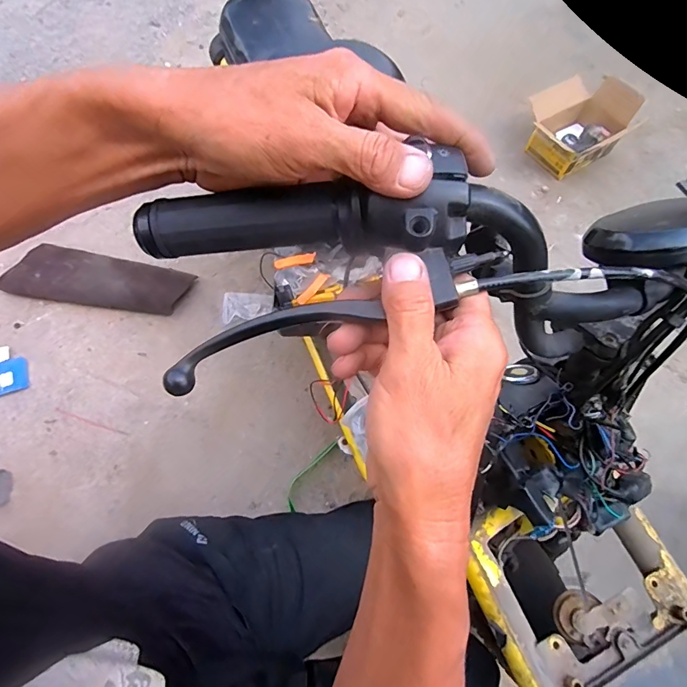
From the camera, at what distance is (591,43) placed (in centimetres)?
174.9

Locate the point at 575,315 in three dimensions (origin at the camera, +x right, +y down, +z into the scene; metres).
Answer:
(0.166, -0.020, 0.298)

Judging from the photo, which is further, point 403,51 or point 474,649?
point 403,51

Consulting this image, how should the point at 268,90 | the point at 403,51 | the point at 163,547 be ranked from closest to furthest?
the point at 268,90, the point at 163,547, the point at 403,51

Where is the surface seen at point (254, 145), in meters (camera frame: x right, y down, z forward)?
(-0.040, -0.089, 0.188)

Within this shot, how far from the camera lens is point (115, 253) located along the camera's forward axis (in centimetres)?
136.5

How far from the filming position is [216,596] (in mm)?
480

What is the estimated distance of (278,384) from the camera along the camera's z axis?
117.5cm

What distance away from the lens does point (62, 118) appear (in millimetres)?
206

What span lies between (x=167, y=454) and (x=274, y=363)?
369mm

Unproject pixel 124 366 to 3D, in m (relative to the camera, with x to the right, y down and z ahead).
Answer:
(-0.618, 0.066, 1.180)

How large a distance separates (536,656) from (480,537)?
136 millimetres

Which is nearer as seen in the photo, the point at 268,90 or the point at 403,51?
the point at 268,90

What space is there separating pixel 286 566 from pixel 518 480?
323 mm

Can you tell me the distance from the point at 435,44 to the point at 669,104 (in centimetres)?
95.0

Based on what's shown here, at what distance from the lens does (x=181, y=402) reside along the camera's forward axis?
45.42 inches

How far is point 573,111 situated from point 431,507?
6.099 ft

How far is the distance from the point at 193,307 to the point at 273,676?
101.7cm

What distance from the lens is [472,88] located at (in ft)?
5.656

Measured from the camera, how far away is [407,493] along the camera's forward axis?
0.187 m

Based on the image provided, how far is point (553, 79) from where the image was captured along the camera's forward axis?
1710 mm

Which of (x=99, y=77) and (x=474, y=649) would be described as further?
(x=474, y=649)

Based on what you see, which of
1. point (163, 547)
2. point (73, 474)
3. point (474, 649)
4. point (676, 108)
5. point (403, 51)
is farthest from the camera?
point (403, 51)
